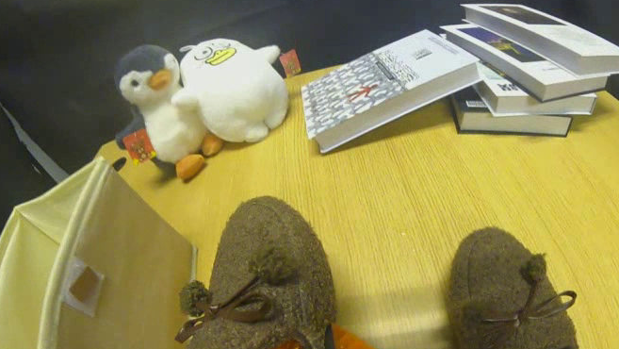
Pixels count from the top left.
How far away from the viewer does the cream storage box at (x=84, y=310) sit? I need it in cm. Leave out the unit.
15.4
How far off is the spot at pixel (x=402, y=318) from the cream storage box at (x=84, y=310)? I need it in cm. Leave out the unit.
25.9
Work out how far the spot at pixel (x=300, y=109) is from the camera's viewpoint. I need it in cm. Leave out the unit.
49.5
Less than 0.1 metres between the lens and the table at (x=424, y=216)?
no
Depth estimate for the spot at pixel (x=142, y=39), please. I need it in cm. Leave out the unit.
61.3
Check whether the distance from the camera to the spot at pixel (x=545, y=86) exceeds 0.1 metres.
yes
